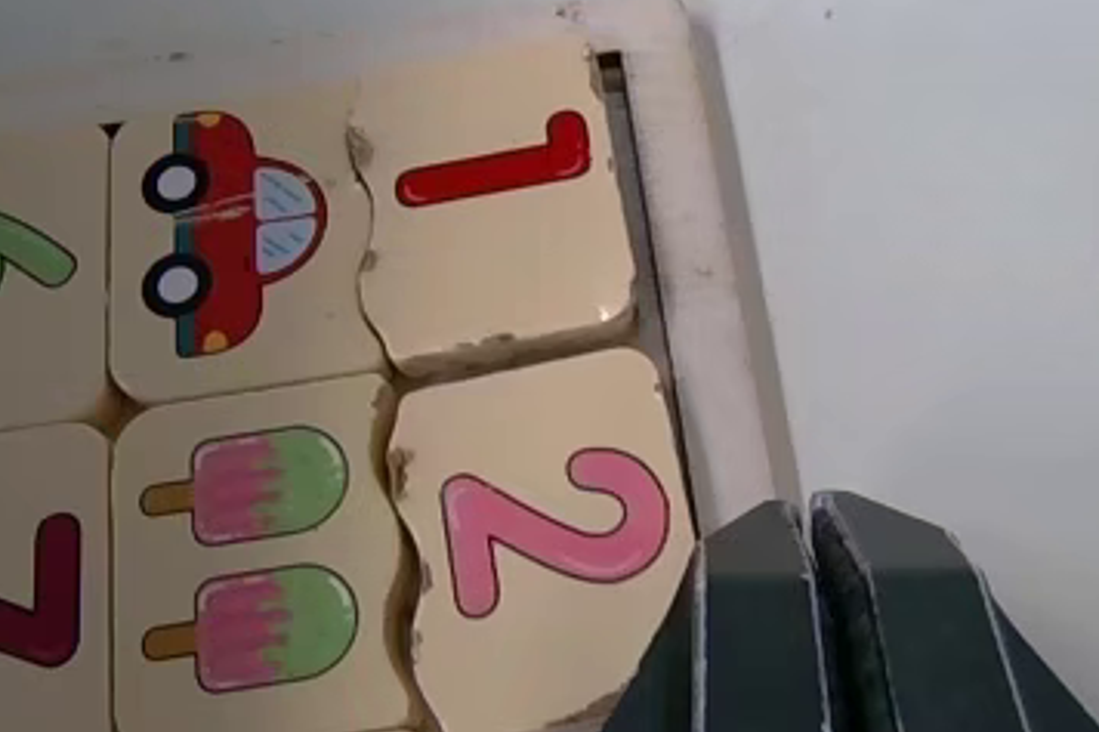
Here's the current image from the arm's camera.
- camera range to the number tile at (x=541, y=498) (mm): 119
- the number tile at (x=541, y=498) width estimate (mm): 26
